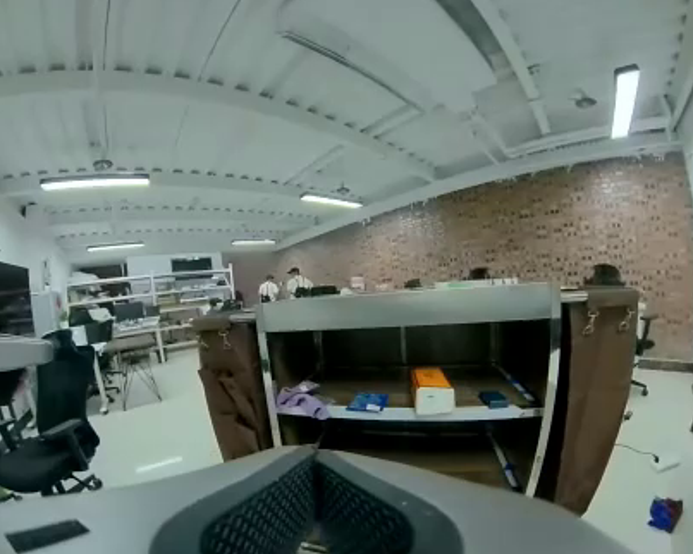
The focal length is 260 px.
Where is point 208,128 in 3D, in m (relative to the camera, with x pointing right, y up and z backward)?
(-1.366, 1.589, -2.359)

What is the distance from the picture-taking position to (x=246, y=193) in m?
4.178

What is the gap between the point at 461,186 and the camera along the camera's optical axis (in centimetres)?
382.2

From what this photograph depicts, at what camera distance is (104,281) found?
154.66 inches

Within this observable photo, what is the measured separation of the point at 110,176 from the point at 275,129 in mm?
1794

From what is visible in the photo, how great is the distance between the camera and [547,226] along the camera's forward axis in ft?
9.833

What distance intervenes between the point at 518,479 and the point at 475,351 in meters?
0.479

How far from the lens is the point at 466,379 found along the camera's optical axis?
78.6cm

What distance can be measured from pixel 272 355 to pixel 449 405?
487mm

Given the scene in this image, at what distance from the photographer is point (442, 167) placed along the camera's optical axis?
158.56 inches

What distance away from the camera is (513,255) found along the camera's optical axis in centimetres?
330.6

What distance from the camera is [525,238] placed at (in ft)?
10.489

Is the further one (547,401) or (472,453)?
(472,453)

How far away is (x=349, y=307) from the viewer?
24.02 inches

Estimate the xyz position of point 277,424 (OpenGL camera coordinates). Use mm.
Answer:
(-196, -421, -652)

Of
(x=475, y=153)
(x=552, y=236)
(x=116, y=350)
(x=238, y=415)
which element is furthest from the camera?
(x=475, y=153)

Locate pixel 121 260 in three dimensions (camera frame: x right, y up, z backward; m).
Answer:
(-4.534, 0.507, -4.237)

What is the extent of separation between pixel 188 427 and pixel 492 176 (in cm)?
472.0

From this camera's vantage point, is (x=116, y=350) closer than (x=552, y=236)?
Yes

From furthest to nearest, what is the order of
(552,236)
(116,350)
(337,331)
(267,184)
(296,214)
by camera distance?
(296,214), (267,184), (552,236), (116,350), (337,331)

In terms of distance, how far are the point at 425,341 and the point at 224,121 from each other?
272.7 centimetres

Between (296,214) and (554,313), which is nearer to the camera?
(554,313)

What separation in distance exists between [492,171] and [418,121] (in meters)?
1.443
